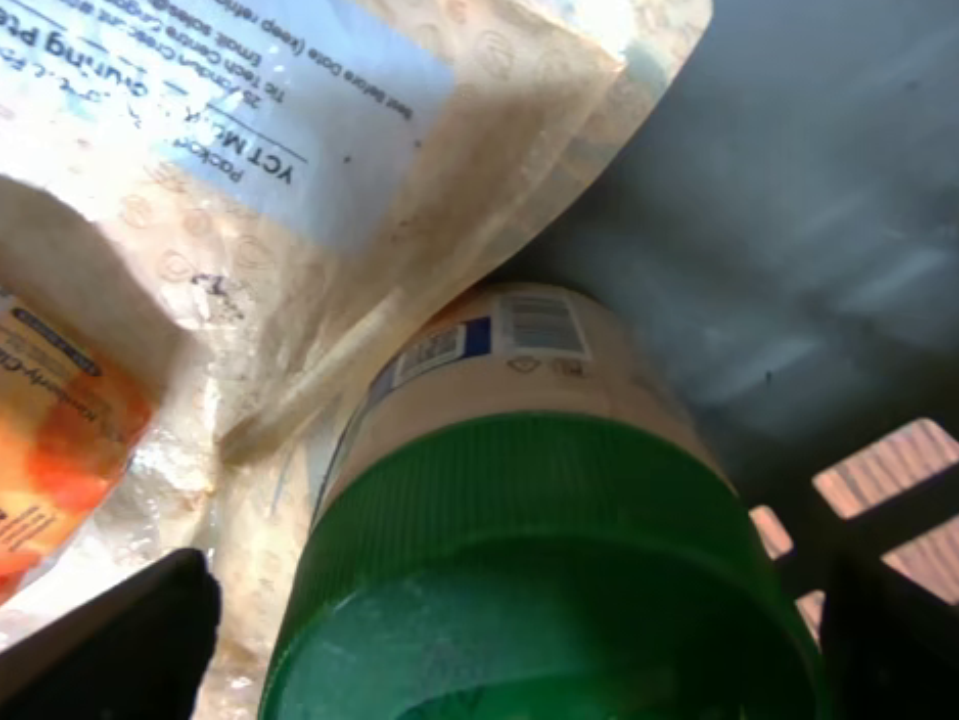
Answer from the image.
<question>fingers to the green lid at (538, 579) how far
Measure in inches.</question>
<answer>~1.4 inches</answer>
